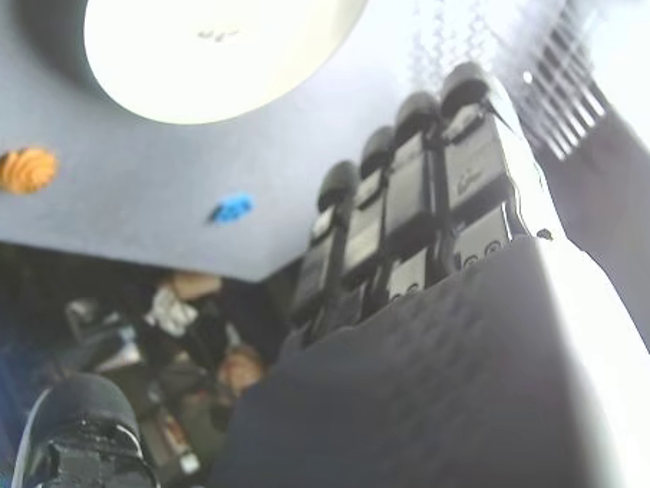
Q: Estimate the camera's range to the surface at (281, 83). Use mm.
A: 361
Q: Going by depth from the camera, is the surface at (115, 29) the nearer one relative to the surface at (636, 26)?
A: yes
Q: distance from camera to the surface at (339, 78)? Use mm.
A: 459
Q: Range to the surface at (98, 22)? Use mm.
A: 249
